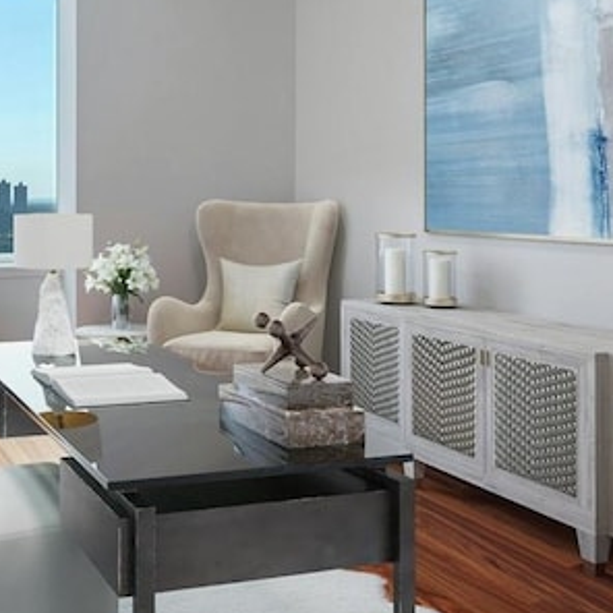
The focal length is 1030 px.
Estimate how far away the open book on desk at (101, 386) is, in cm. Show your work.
Opposite edges: (33, 370), (187, 398)
Actual span ≈ 39.0 cm
Apparent span = √((187 - 33)² + (398 - 370)²) = 157 px
Distance from the camera = focal length · actual span / apparent span = 1030 · 39.0 / 157 = 255.9 cm
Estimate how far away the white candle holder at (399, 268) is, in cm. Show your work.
Opposite edges: (396, 232), (396, 304)
Actual span ≈ 30.5 cm
Apparent span = 304 - 232 = 72 px
Distance from the camera = focal length · actual span / apparent span = 1030 · 30.5 / 72 = 436.3 cm
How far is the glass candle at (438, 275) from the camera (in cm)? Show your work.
Opposite edges: (440, 250), (440, 308)
Actual span ≈ 23.6 cm
Apparent span = 308 - 250 = 58 px
Distance from the camera = focal length · actual span / apparent span = 1030 · 23.6 / 58 = 419.1 cm
